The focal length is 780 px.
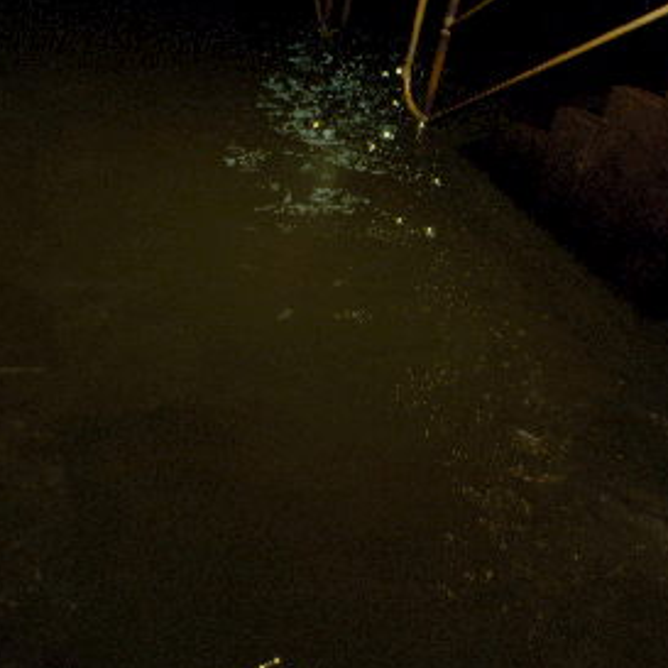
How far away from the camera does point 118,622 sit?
1511 mm

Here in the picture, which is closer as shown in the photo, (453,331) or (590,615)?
(590,615)

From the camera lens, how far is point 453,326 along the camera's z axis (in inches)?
103

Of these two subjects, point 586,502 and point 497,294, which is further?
point 497,294

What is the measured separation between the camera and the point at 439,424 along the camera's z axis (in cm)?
215

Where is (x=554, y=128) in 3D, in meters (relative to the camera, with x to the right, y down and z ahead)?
(0.84, -0.78, 2.82)

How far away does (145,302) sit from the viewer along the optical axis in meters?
2.40

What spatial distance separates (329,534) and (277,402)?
457mm

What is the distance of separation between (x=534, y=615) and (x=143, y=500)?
0.87m

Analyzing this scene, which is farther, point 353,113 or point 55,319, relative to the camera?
point 353,113

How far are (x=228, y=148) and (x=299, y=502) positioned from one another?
2158 millimetres

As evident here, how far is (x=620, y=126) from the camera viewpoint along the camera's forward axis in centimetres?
249

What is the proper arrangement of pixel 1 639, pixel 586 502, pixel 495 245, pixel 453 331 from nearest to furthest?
1. pixel 1 639
2. pixel 586 502
3. pixel 453 331
4. pixel 495 245

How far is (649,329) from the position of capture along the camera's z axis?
248 centimetres

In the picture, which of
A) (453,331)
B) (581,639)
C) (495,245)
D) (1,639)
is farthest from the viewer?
(495,245)

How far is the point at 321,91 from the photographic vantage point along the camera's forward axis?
462 cm

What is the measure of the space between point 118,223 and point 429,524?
1.57 metres

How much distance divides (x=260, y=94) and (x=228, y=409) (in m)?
2.74

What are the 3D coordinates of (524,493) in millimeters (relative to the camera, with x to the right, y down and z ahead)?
(496, 399, 1975)

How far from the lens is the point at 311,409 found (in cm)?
211

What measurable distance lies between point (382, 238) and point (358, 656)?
1.85 m

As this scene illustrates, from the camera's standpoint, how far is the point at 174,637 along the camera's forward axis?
4.93 feet

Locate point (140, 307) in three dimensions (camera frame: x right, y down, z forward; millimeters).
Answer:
(-545, -88, 2372)
